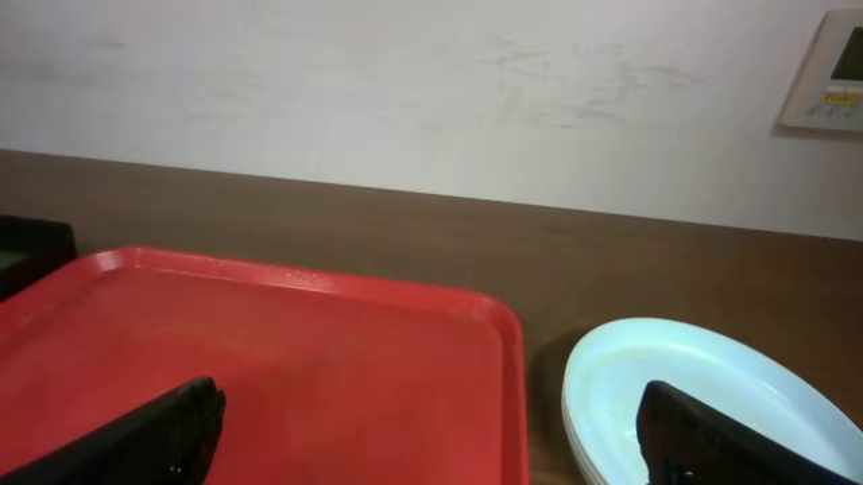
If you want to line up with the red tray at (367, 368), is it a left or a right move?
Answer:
Left, judging by the image.
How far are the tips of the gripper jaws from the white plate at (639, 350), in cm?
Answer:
Around 29.3 cm to the white plate at (639, 350).
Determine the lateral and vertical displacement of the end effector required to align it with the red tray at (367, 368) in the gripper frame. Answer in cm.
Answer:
The gripper should go 4.6 cm left and 15.2 cm down.
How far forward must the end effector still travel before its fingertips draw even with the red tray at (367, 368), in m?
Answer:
0.187 m forward.
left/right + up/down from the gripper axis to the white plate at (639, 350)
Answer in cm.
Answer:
You'd move 16.1 cm right and 14.4 cm down.
